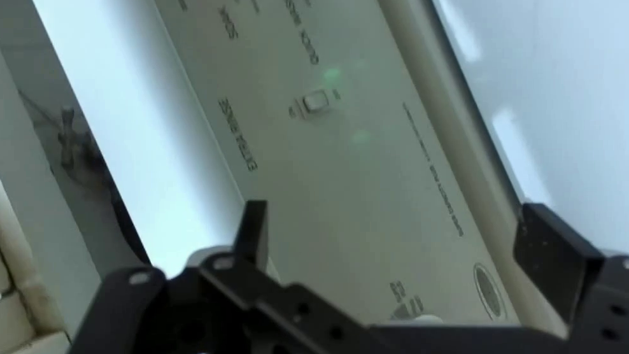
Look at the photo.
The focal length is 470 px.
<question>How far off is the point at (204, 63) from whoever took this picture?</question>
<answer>Maybe 27 cm.</answer>
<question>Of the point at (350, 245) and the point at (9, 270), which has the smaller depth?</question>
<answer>The point at (350, 245), it seems.</answer>
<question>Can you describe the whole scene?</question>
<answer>A pale appliance control panel with printed labels and a small switch runs diagonally across the view, with glossy white surfaces on both sides. Black gripper fingers reach in from the bottom, and at the left there is a gap with a wall and what looks like a plumbing fitting behind the machine.</answer>
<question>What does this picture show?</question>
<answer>It shows a tilted close-up of a washing machine's control panel with a black gripper at the bottom of the view.</answer>
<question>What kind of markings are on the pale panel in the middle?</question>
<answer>Dark printed lettering</answer>
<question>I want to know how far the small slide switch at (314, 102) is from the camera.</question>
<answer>It's about 29 cm away.</answer>
